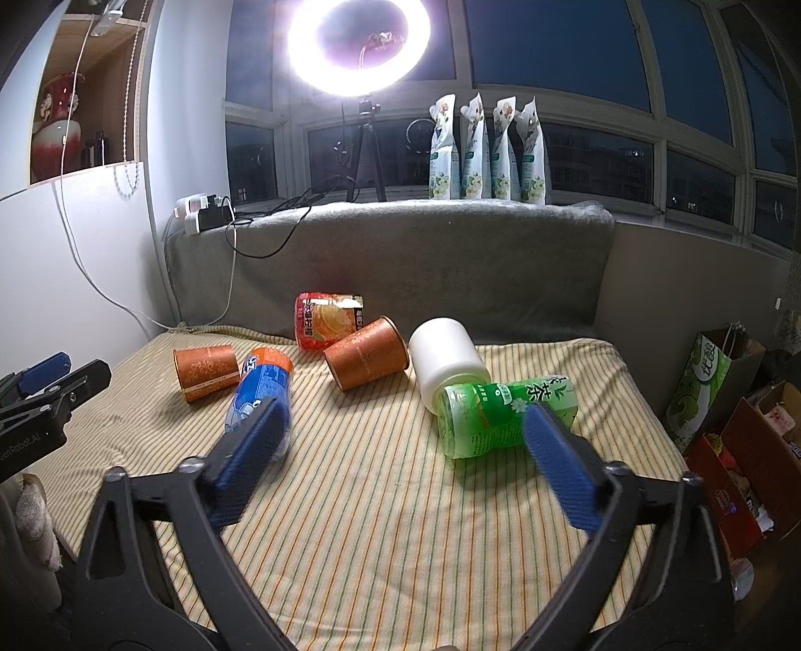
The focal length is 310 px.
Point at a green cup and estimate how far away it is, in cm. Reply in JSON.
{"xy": [501, 418], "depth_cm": 22.8}
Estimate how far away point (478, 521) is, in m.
0.191
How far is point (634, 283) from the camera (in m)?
0.403
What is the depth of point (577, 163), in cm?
98.1
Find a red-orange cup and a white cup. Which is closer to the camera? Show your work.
Red-orange cup: pixel (328, 321), depth ≈ 41.5 cm
White cup: pixel (448, 363), depth ≈ 28.3 cm
Compare the depths: 28.3 < 41.5
Closer: white cup
